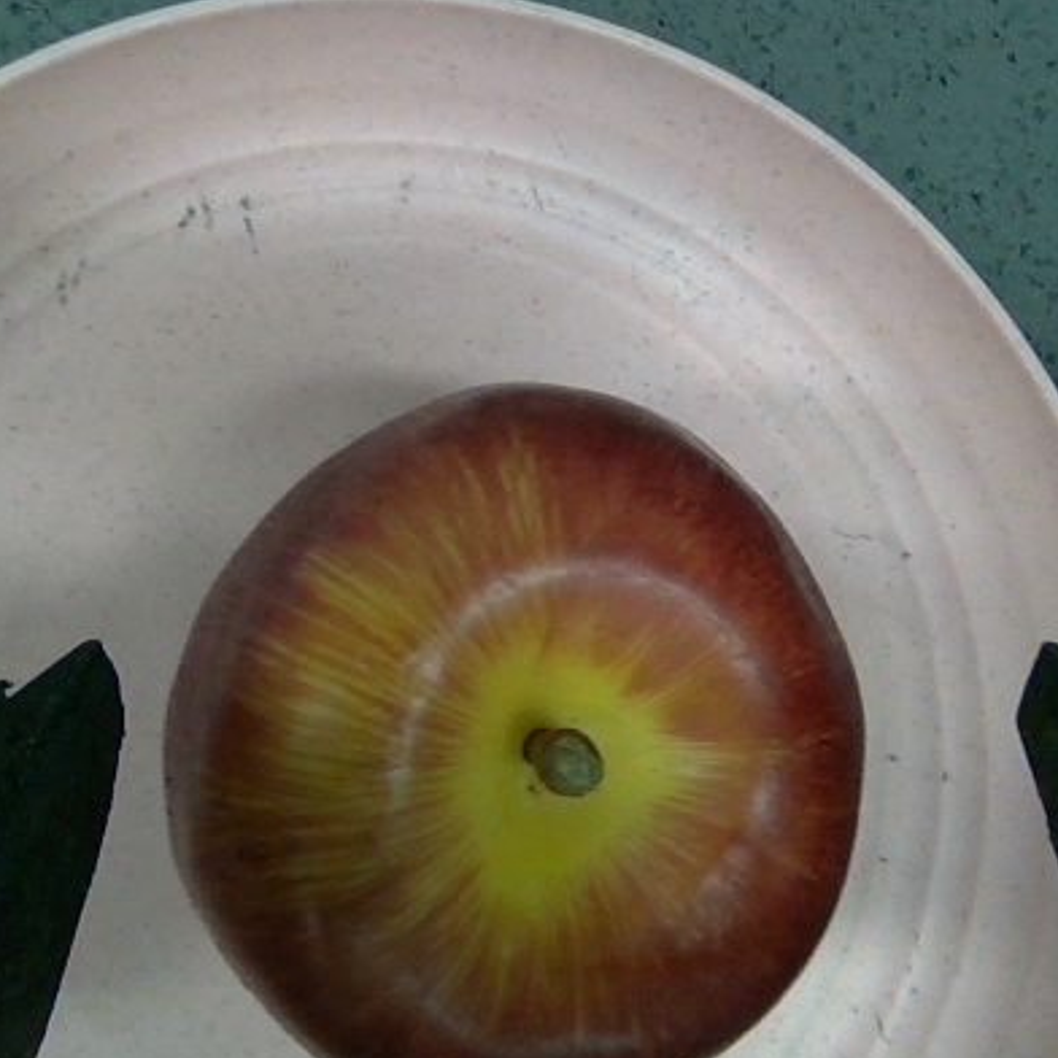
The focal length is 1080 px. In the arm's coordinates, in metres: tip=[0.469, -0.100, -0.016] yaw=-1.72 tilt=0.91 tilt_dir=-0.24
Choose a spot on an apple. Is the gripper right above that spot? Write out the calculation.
Apple: at (516, 889)
Where the gripper would land: (566, 681)
Gap right in the image ≈ -0.004 m
Gap up in the image ≈ -0.019 m
Image right, in the arm's axes = (cos(yaw), sin(yaw)) = (cos(-1.72), sin(-1.72)) = (-0.149, -0.989)
Image up, in the arm's axes = (-sin(yaw), cos(yaw)) = (0.989, -0.149)
Move = gap right × image right + gap up × image up = -0.004 × (-0.149, -0.989) + (-0.019) × (0.989, -0.149) = (-0.018, 0.007) m
Target = tip + move = (0.469, -0.100) + (-0.018, 0.007) = (0.451, -0.093) m
Distance to move = √((-0.018)² + 0.007²) = 0.019 m
Lined up (within 0.02 m)? 0.019 < 0.02, so yes
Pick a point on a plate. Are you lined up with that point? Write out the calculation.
Plate: at (406, 225)
Where the gripper would land: (566, 681)
Gap right in the image ≈ -0.014 m
Gap up in the image ≈ 0.085 m
Image right, in the arm's axes = (cos(yaw), sin(yaw)) = (cos(-1.72), sin(-1.72)) = (-0.149, -0.989)
Image up, in the arm's axes = (-sin(yaw), cos(yaw)) = (0.989, -0.149)
Move = gap right × image right + gap up × image up = -0.014 × (-0.149, -0.989) + 0.085 × (0.989, -0.149) = (0.086, 0.001) m
Target = tip + move = (0.469, -0.100) + (0.086, 0.001) = (0.555, -0.099) m
Distance to move = √(0.086² + 0.001²) = 0.086 m
Lined up (within 0.02 m)? 0.086 ≥ 0.02, so no
